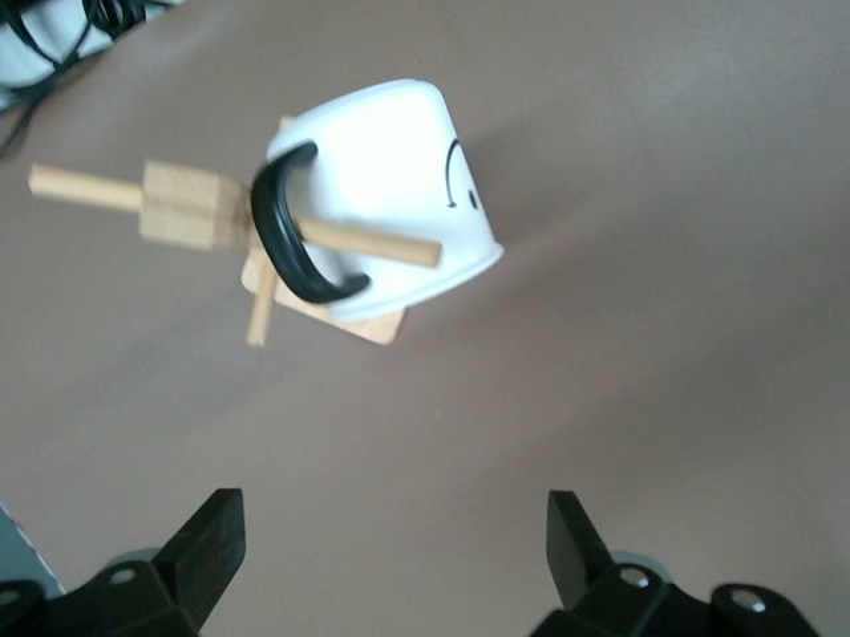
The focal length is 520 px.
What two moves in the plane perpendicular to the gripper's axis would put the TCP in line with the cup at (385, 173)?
0 inches left, 5 inches up
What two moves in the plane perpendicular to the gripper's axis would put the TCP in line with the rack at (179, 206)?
3 inches left, 4 inches up
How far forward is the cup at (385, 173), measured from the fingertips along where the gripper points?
2 inches
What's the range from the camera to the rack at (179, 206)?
7 inches
